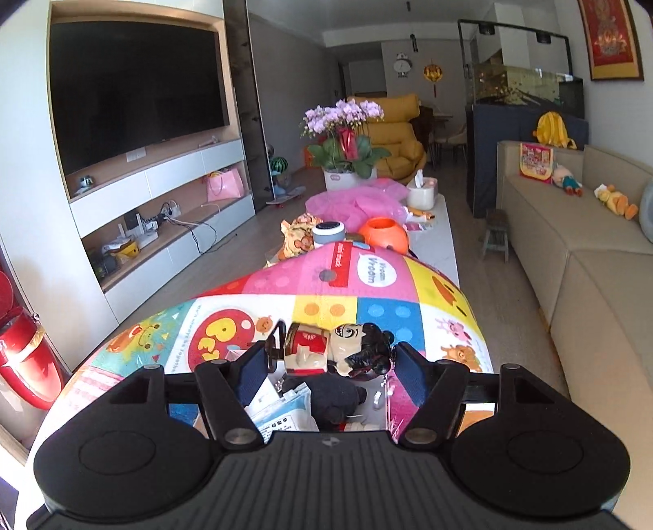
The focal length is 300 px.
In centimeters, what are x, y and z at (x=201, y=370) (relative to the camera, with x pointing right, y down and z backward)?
(-4.0, 2.9, -8.4)

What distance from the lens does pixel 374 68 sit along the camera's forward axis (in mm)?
4701

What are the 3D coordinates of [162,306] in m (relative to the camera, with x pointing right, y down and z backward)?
(-0.973, 0.186, -1.555)

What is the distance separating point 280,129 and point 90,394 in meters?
3.592

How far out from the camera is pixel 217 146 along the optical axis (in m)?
2.156

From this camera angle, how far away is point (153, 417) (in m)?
0.053

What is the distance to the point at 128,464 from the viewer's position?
3.7 cm

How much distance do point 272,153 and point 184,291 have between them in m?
1.949

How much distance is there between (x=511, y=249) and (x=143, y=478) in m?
1.955

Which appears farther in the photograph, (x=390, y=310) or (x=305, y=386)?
(x=390, y=310)

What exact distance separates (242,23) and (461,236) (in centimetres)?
278.5

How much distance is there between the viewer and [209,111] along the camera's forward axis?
6.885 feet

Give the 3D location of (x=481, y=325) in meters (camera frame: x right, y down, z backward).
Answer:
(0.630, 0.217, -1.159)

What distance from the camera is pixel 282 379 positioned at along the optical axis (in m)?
0.319

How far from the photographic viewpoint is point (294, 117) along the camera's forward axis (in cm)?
365.0

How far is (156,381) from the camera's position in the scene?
6.9 centimetres

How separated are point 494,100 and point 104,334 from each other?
3.050 m

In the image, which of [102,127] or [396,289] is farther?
[102,127]

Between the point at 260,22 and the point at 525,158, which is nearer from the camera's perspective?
the point at 525,158

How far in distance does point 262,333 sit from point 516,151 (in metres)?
1.913

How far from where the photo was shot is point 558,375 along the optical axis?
0.839 metres

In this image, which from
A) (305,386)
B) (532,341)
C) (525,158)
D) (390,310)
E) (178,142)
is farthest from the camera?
(178,142)

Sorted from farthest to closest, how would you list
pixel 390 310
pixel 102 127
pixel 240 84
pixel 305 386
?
pixel 240 84
pixel 102 127
pixel 390 310
pixel 305 386
